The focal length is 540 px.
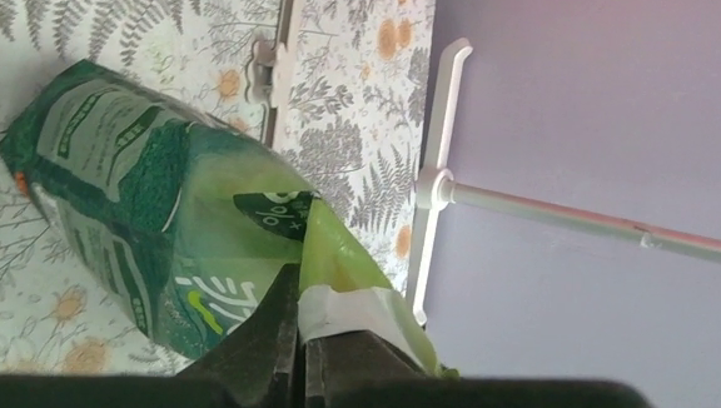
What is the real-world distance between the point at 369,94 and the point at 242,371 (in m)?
0.475

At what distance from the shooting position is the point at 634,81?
60.9 centimetres

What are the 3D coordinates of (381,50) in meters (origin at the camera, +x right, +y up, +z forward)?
(0.019, 0.152, 0.539)

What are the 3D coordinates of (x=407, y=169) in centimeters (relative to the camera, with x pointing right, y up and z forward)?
(5.3, 4.0, 63.5)

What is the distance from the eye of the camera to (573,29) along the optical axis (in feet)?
2.072

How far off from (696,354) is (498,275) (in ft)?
0.724

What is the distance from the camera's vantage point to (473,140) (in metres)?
0.706

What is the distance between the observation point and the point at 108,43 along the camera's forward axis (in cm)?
27.5

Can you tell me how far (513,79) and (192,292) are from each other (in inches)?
23.39

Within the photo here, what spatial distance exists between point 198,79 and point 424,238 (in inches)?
16.89

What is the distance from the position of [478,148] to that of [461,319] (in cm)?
22.9

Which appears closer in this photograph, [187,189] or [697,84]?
[187,189]

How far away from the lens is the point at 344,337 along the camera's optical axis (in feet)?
0.307

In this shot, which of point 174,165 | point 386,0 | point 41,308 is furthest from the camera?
point 386,0

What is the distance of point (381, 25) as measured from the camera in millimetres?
531

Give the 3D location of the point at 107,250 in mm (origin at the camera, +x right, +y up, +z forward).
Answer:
(-93, -17, 189)

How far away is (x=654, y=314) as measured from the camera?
2.038 ft

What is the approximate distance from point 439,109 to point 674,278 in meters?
0.319

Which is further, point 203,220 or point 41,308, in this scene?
point 41,308

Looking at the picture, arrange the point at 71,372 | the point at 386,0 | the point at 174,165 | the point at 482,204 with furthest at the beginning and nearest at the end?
the point at 482,204 → the point at 386,0 → the point at 71,372 → the point at 174,165

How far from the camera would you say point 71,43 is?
257mm

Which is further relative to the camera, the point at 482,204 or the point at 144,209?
the point at 482,204

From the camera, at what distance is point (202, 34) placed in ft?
1.090
